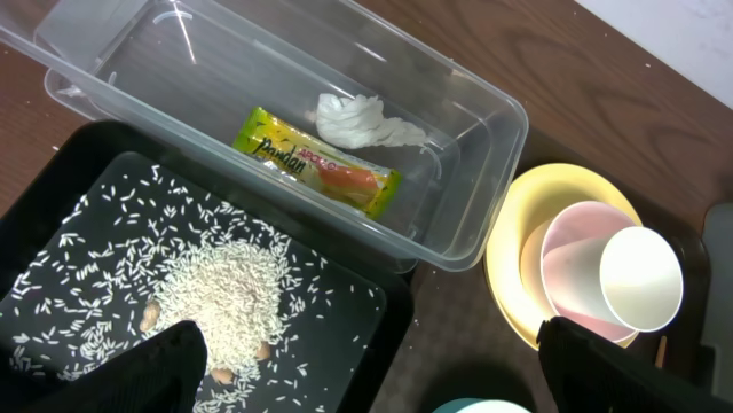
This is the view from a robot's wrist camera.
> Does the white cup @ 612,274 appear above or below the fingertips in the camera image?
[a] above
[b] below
[a]
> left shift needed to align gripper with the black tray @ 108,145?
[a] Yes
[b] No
[a]
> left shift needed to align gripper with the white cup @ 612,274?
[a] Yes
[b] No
[b]
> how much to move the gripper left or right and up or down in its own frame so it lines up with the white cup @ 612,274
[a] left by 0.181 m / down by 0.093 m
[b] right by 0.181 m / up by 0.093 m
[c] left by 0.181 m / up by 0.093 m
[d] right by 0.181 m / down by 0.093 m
[d]
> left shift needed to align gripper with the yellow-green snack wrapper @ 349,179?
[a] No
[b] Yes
[b]
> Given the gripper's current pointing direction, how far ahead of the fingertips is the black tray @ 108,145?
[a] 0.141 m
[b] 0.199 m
[b]
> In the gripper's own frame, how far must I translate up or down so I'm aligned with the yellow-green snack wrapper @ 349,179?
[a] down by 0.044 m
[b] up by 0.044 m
[a]
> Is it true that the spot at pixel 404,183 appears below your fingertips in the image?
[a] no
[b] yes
[a]
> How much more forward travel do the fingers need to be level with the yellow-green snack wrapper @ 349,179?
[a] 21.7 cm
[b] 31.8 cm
[a]
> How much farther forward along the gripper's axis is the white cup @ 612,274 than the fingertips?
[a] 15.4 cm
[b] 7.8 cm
[a]
